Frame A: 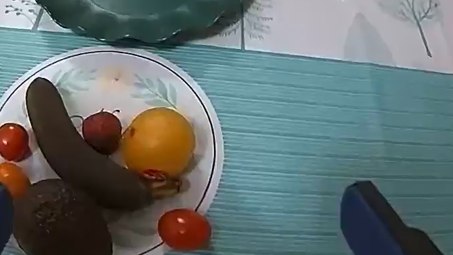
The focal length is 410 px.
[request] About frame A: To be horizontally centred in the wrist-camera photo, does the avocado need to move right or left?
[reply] right
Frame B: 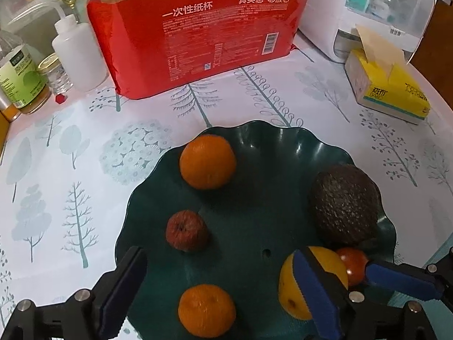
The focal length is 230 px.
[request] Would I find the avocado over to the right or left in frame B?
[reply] right
